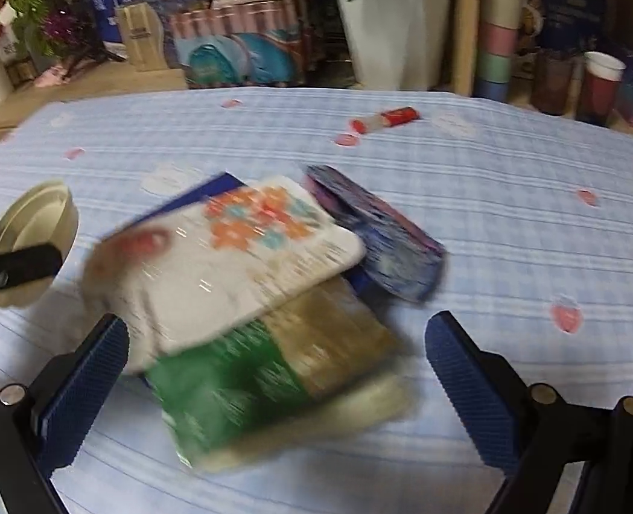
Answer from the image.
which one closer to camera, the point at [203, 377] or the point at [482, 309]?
The point at [203, 377].
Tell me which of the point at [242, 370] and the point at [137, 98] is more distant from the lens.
The point at [137, 98].
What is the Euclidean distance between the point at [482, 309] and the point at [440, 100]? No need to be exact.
316 millimeters.
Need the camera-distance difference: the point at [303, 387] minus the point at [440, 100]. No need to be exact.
-279 millimeters.
